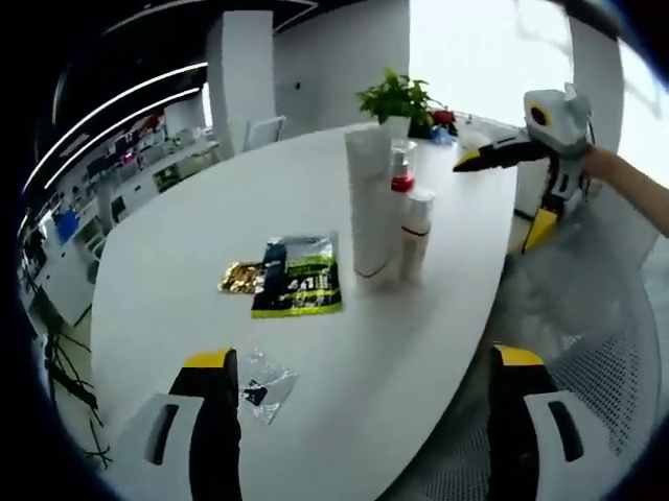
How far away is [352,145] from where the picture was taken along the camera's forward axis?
15.2 centimetres

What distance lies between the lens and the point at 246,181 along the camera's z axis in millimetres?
601

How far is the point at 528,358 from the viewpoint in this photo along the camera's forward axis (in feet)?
0.235

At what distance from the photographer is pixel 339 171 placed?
0.601m

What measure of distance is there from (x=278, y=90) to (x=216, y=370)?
370.8cm

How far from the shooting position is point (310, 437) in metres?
0.144

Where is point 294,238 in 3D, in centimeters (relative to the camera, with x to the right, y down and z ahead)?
(-10.4, -3.1, 35.9)

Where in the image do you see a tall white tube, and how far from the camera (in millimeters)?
[367, 197], 183 millimeters

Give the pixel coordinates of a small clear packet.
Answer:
(261, 389)

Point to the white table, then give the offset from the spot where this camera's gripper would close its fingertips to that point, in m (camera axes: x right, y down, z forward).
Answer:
(188, 229), offset (-0.393, -0.116, 0.284)

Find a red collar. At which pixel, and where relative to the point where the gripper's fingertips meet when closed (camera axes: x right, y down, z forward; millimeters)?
[400,183], offset (48, -126, 91)

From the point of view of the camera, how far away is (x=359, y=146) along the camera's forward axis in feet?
0.506

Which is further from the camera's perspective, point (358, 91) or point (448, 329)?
point (358, 91)

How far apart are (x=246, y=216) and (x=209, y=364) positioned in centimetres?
41.7

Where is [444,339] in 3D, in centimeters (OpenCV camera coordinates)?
(9.6, 9.1, 21.7)

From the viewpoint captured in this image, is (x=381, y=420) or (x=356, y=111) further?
(x=356, y=111)

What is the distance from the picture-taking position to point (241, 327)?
0.233 meters

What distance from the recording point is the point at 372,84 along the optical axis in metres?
1.947

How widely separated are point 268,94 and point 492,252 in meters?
3.024

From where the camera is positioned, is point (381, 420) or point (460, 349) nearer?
point (381, 420)

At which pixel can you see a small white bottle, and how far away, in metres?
(417, 235), 0.225 metres

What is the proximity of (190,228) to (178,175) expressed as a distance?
14.087 ft

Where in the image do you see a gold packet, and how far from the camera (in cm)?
(238, 277), 29.4 cm
